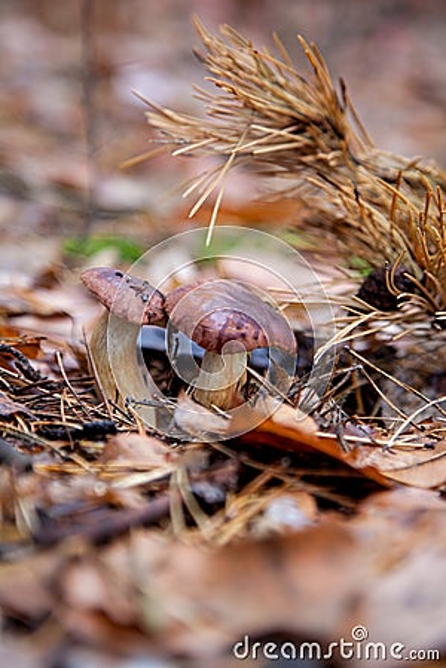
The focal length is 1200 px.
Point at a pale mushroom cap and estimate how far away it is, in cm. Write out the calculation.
Location: (127, 296)
Edges: (83, 272), (165, 318)
Apparent size = √((165 − 83)² + (318 − 272)²) = 94 px
Physical size ≈ 4.1 cm
Depth = focal length × physical size ÷ apparent size = 1200 × 4.1 ÷ 94 = 52.3 cm
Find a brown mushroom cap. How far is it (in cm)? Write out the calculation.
Location: (228, 316)
Edges: (165, 300), (293, 336)
Apparent size = √((293 − 165)² + (336 − 300)²) = 133 px
Physical size ≈ 5.7 cm
Depth = focal length × physical size ÷ apparent size = 1200 × 5.7 ÷ 133 = 51.4 cm
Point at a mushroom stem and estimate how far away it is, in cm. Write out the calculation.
Location: (121, 362)
Edges: (101, 315), (152, 426)
Apparent size = √((152 − 101)² + (426 − 315)²) = 122 px
Physical size ≈ 5.7 cm
Depth = focal length × physical size ÷ apparent size = 1200 × 5.7 ÷ 122 = 56.1 cm
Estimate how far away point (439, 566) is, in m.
0.404
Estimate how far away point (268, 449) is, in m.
0.487
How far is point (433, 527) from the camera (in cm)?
42.5
